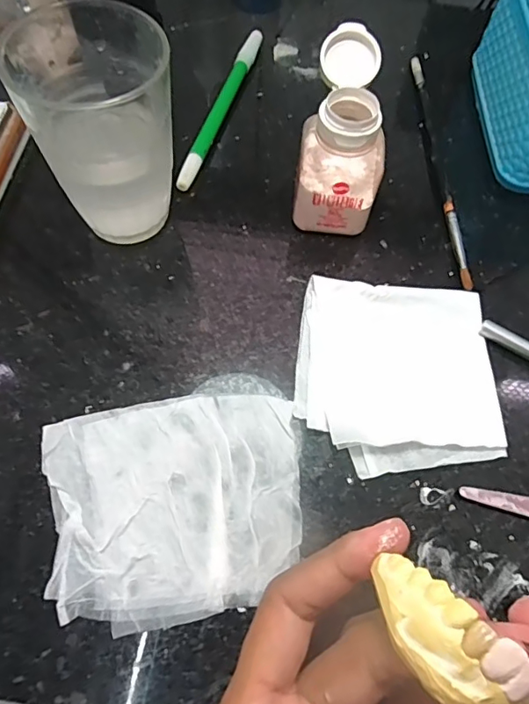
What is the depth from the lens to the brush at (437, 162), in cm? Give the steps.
Opposite edges: (412, 56), (467, 290)
Physical size parallel to the image plane: about 14.7 cm
Size in the image = sqrt((467 - 412)^2 + (290 - 56)^2) = 240 px
Focal length: about 510 px
Distance from the camera = focal length * physical size / size in the image = 510 * 14.7 / 240 = 31.2 cm
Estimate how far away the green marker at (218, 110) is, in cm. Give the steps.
Opposite edges: (259, 30), (179, 191)
Physical size parallel to the image plane: about 11.3 cm
Size in the image = sqrt((259 - 179)^2 + (191 - 30)^2) = 180 px
Distance from the camera = focal length * physical size / size in the image = 510 * 11.3 / 180 = 32.0 cm
